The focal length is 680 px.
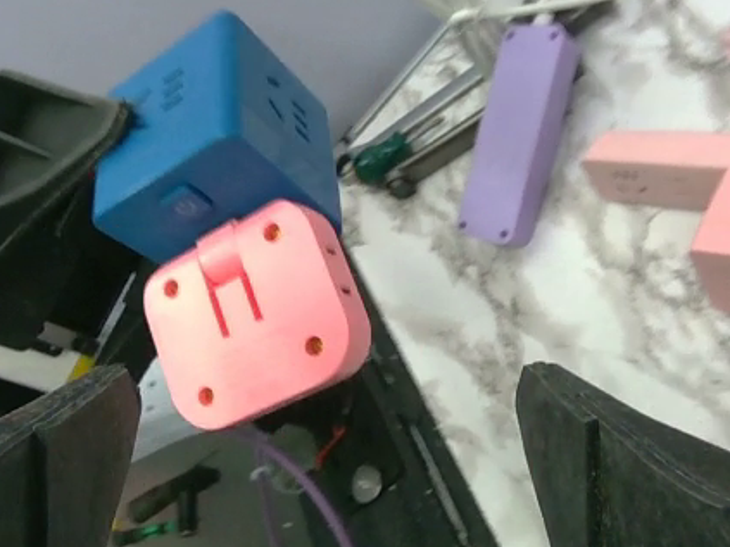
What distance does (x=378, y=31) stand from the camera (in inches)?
27.43

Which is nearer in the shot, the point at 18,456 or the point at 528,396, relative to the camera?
the point at 18,456

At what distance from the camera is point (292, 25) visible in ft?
2.165

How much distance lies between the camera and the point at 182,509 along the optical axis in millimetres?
681

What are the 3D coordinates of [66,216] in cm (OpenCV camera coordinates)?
(-12.3, -2.3, 27.6)

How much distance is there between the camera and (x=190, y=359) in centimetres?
20.5

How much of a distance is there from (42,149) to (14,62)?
1.420ft

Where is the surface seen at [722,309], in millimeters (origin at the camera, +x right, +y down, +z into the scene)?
(205, 21, 388)

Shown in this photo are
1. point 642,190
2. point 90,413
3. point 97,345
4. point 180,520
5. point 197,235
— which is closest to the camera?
point 90,413

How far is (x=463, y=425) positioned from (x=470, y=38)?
292mm

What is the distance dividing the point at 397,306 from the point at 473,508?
0.598ft

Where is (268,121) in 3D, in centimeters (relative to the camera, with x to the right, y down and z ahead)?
(-2.9, -4.5, 20.3)

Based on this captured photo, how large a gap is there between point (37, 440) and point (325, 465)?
1.635 feet

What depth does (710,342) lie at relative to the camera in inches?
15.78

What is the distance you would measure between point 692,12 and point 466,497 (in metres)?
0.378

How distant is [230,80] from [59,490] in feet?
0.422

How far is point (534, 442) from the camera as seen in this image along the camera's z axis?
0.455 feet

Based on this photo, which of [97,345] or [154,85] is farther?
[97,345]

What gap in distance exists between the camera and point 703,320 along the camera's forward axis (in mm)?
408

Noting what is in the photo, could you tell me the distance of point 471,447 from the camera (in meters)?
0.489

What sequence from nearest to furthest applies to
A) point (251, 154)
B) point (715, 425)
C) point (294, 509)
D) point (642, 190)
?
1. point (251, 154)
2. point (715, 425)
3. point (642, 190)
4. point (294, 509)

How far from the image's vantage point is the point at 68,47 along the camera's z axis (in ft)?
1.975

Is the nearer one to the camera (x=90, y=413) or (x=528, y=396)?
(x=90, y=413)
